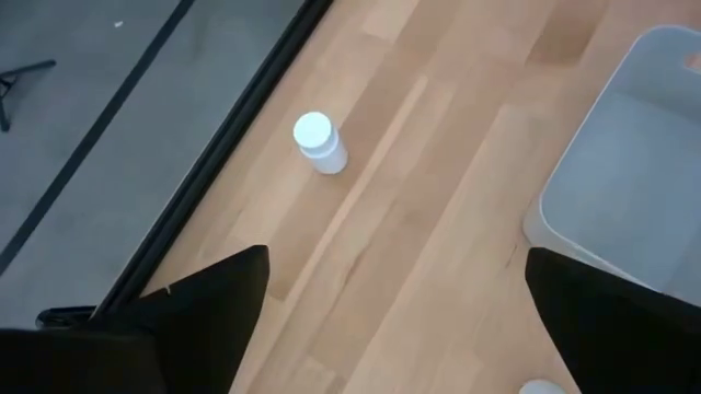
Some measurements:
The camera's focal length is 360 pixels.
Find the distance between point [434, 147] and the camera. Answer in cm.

37.5

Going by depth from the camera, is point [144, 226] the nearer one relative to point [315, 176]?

nope

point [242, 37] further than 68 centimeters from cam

yep

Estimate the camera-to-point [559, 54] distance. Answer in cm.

37.9

